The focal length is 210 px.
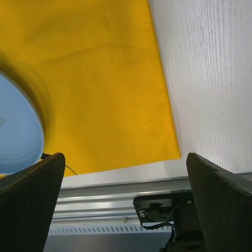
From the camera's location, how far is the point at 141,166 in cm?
33.4

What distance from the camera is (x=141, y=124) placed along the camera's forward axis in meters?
0.284

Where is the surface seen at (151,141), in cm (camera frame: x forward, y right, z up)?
(30.0, 3.8, -2.3)

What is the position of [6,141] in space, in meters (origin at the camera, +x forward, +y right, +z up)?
(0.330, -0.192, -0.025)

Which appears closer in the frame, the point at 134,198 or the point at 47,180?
the point at 47,180

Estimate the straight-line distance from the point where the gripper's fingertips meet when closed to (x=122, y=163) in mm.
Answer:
186

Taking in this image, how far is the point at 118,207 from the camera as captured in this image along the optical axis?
402mm

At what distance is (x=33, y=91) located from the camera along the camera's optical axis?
27.5 centimetres

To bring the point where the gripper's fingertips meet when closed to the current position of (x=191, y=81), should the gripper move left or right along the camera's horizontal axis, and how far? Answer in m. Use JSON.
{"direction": "right", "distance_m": 0.079}

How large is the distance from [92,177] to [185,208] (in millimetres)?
166

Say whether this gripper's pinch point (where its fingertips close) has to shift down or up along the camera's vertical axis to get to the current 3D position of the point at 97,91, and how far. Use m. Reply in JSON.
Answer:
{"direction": "up", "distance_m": 0.065}

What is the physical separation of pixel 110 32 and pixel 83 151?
184 millimetres

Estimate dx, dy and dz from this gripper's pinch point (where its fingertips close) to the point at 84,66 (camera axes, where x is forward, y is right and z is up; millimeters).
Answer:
(99, -49, 92)

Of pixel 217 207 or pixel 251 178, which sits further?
pixel 251 178

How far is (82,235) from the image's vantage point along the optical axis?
1.561ft

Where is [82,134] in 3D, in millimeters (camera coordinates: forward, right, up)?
(306, -64, -12)

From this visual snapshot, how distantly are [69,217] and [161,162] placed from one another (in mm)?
255

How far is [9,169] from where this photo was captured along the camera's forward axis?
13.31 inches

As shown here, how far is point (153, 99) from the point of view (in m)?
0.261

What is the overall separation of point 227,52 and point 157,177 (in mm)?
216

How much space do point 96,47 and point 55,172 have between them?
0.512 feet

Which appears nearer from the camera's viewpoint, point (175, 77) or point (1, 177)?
point (175, 77)

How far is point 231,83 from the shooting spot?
0.239 metres

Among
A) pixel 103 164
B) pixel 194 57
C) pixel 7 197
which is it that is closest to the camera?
pixel 7 197

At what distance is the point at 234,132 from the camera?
276 millimetres

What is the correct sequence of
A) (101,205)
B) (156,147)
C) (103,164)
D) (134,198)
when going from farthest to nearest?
(101,205)
(134,198)
(103,164)
(156,147)

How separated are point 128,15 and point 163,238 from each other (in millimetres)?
436
